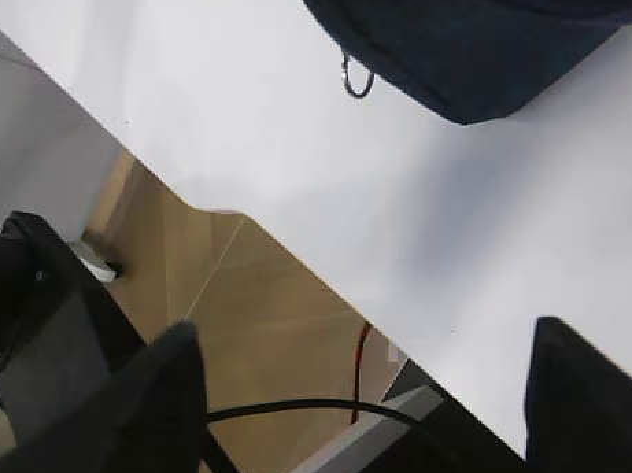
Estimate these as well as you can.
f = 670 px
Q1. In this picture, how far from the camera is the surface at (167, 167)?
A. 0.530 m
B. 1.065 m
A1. A

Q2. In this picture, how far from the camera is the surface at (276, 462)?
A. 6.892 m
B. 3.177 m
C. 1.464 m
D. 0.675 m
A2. C

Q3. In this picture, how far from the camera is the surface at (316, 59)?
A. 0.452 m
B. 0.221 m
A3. A

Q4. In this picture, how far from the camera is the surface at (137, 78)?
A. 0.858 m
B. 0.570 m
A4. B

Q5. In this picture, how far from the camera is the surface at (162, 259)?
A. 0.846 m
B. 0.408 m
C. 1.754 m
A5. C

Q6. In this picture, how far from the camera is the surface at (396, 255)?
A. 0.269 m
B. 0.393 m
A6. B

